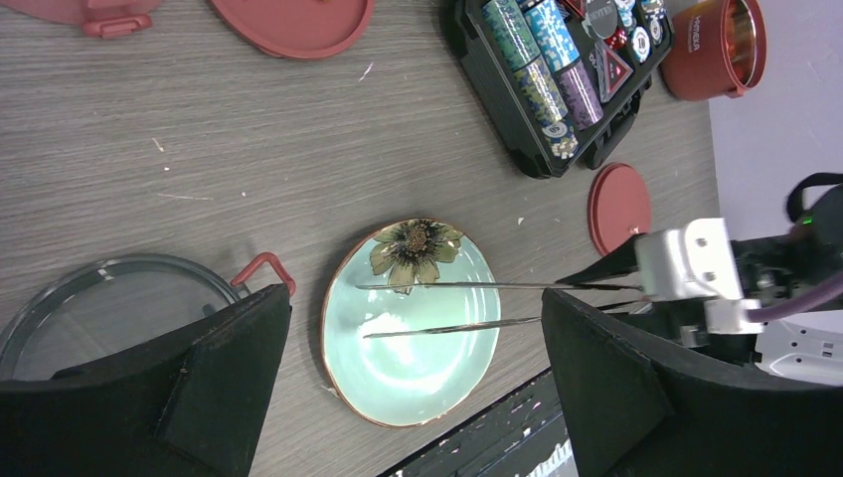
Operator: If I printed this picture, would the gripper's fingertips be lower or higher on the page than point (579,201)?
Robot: In the picture, the gripper's fingertips appear lower than point (579,201).
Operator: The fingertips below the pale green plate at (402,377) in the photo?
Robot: No.
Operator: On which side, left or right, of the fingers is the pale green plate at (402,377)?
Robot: Pretty sure it's left.
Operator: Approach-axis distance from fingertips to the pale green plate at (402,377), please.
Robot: 8.5 cm from the fingertips.
